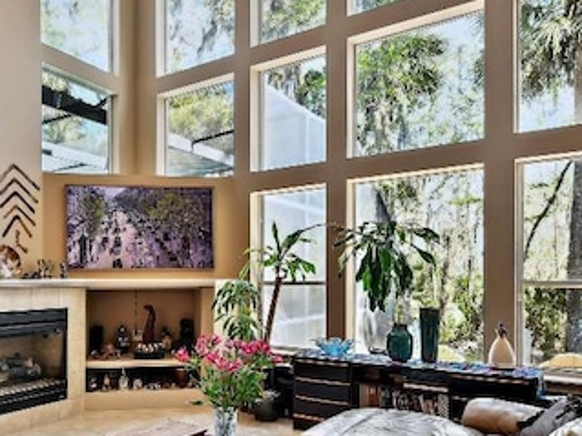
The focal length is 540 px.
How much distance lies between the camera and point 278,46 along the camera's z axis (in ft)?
20.8

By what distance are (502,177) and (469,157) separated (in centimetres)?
34

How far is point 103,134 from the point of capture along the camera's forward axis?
6802mm

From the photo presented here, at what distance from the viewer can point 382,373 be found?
489 cm

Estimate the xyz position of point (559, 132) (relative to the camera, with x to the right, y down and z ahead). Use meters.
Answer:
(2.13, -0.66, 4.95)

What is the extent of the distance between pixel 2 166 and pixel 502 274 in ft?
15.9

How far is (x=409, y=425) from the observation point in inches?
134

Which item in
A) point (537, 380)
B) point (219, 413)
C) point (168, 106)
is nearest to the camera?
point (219, 413)

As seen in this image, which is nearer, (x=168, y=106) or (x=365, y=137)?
(x=365, y=137)

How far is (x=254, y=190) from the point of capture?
629cm

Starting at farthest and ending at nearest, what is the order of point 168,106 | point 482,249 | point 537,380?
point 168,106
point 482,249
point 537,380

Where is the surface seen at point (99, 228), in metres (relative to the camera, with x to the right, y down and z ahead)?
(-2.18, 0.12, 5.87)

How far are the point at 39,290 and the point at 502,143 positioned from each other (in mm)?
4464

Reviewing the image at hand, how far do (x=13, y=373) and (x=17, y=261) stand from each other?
114 centimetres

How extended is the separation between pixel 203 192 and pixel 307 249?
138cm

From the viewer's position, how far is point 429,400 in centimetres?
461

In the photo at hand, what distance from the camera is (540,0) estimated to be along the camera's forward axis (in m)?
5.30

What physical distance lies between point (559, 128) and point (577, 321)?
1593 millimetres

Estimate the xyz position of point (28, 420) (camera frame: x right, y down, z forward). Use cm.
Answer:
(-250, 193, 465)

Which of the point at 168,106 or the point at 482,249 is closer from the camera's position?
the point at 482,249

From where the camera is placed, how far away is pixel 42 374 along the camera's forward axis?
5128 millimetres

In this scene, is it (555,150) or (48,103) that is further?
(48,103)

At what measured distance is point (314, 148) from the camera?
20.1ft
